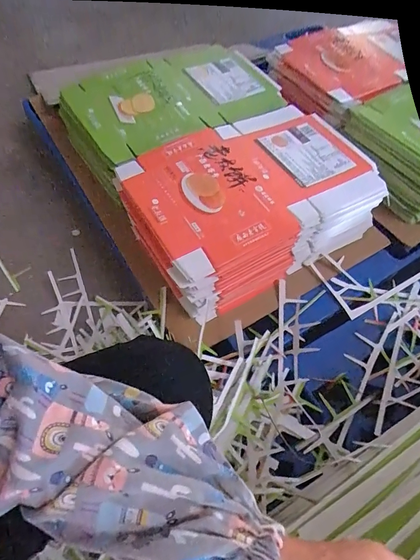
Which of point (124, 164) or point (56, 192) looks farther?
point (56, 192)

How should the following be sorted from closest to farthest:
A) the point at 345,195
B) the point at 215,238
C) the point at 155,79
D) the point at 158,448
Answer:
the point at 158,448 < the point at 215,238 < the point at 345,195 < the point at 155,79

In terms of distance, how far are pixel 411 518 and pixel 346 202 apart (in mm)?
484

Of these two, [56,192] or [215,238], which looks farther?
[56,192]

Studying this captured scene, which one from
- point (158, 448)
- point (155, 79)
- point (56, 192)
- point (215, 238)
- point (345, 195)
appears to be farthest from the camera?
point (56, 192)

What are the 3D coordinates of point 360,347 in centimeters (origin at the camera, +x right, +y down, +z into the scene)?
(29.0, 13.0, 68.7)

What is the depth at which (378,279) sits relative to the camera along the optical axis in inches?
31.61

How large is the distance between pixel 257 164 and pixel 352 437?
51.3 cm

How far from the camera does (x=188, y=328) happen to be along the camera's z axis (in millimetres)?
697

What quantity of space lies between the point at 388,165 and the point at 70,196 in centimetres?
81.3

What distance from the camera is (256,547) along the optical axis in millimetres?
220

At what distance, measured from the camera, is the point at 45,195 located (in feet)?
3.233

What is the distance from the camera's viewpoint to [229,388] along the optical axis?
21.94 inches

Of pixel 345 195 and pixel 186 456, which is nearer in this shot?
pixel 186 456

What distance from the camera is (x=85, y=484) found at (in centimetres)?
22.6

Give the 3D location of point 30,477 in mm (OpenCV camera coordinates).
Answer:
(-111, 122, 221)

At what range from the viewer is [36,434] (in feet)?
0.744

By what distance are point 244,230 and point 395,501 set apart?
0.407 m

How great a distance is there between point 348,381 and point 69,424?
528 millimetres

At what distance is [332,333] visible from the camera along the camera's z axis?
0.702 m

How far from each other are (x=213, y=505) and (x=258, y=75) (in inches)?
33.95

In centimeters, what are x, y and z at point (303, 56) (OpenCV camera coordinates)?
(24.1, -57.4, 91.9)

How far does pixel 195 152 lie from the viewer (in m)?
0.677
